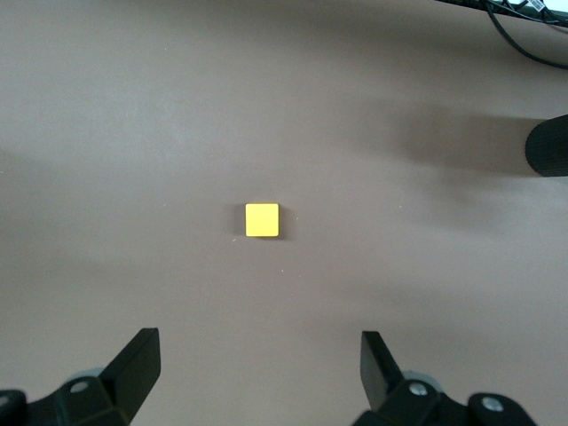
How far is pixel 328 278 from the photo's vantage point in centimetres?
57.7

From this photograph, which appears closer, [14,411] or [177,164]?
[14,411]

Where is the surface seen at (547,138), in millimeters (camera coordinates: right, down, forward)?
(394, -114, 514)

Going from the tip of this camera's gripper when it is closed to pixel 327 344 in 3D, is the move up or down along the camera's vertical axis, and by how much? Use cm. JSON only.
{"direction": "down", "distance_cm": 16.3}

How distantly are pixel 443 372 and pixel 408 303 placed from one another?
13.7 cm

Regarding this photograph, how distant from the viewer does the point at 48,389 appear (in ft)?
1.929

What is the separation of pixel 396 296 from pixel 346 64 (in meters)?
0.393

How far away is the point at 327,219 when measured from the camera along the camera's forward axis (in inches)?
22.46

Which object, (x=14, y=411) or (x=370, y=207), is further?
(x=370, y=207)

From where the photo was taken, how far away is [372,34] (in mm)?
550

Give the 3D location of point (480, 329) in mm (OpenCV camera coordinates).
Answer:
(333, 198, 583)

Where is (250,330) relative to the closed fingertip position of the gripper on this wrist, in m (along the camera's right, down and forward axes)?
(-0.049, 0.137, 0.418)

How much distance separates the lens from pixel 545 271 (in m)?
0.577

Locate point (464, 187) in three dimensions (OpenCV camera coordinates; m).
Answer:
(0.296, -0.044, 0.567)

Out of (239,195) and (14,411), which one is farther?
(239,195)

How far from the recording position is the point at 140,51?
0.550m

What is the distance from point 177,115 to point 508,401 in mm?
563

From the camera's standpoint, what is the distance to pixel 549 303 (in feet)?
1.904

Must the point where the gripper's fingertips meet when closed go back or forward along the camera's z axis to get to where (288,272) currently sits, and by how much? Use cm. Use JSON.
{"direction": "forward", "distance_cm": 41.2}

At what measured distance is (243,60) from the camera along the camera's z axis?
552mm

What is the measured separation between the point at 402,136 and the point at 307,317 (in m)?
0.340

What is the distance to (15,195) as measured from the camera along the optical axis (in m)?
0.565

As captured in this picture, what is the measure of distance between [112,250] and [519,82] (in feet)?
2.387

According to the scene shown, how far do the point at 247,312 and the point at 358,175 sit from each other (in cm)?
29.6

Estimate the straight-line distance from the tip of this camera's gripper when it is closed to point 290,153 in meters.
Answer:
0.430
